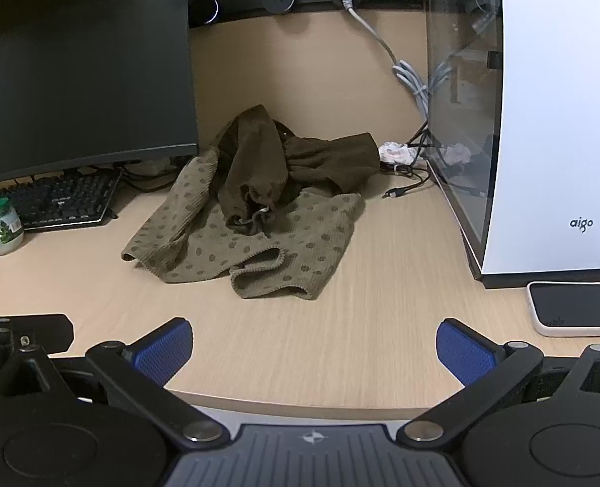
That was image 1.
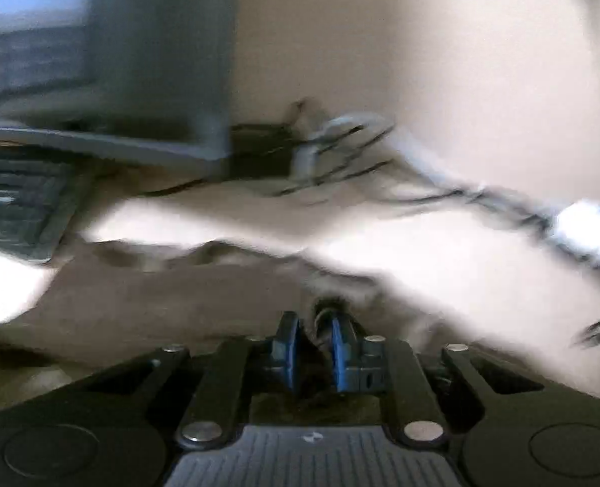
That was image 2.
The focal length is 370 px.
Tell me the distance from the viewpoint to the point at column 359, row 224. 0.32 m
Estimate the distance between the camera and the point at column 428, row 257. 0.29 m
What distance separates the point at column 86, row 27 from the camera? 0.20 m
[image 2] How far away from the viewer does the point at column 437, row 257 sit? 0.28 m
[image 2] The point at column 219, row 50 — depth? 0.18 m
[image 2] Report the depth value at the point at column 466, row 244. 0.29 m
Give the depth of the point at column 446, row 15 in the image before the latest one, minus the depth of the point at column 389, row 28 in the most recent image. 0.07 m
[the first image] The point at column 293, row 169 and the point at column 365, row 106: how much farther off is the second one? 0.11 m
